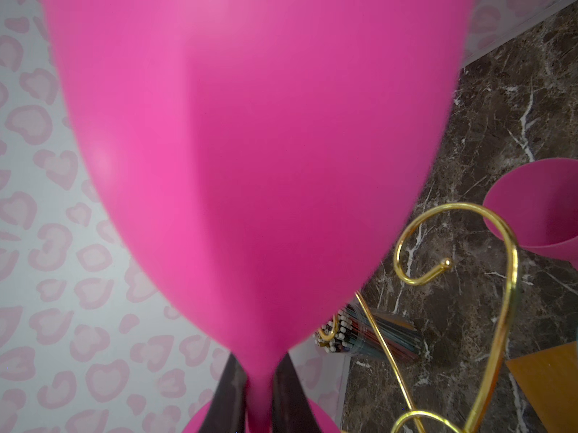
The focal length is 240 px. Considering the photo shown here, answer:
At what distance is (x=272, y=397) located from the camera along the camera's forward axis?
0.235 ft

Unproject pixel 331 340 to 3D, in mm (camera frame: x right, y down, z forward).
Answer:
(65, 189, 408)

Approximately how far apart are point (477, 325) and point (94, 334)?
0.655 meters

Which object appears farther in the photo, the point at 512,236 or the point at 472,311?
the point at 472,311

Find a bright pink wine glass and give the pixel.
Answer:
[258, 150]

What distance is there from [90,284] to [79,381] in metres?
0.161

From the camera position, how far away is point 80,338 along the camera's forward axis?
1.314 feet

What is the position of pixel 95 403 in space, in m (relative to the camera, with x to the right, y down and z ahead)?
(-0.356, 0.323, 0.401)

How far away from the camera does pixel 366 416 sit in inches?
20.65

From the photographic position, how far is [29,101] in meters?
0.396

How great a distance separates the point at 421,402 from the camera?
44.8 centimetres

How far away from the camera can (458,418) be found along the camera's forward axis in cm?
40.3

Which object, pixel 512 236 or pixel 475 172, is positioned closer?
pixel 512 236

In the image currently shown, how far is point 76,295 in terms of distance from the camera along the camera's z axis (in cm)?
40.4

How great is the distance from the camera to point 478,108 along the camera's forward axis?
20.35 inches

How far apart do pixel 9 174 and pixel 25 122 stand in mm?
96

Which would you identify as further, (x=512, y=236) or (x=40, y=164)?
(x=40, y=164)

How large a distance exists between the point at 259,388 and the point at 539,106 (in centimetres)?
57.6
